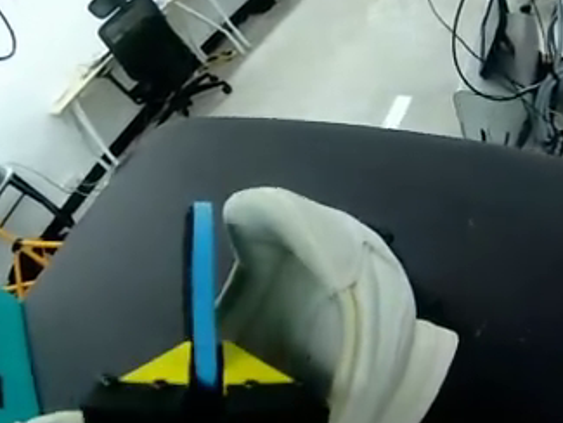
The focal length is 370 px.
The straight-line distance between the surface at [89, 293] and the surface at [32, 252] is 219.0 centimetres.
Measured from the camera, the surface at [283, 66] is 233.2 centimetres away.
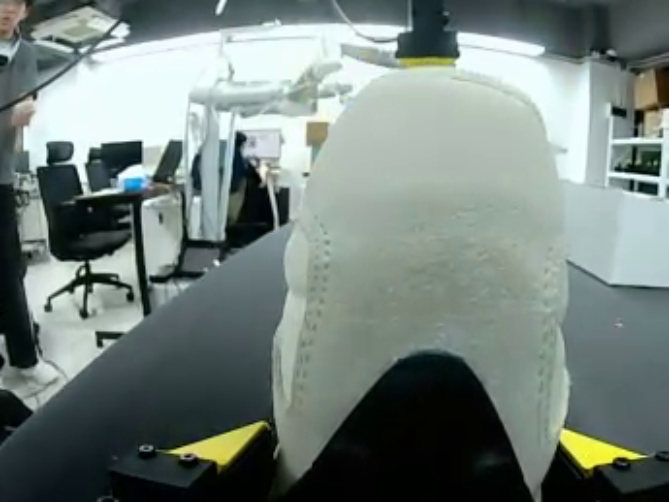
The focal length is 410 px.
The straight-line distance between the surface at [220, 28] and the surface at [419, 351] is 530.3 centimetres.
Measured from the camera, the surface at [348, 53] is 145.7 centimetres away.
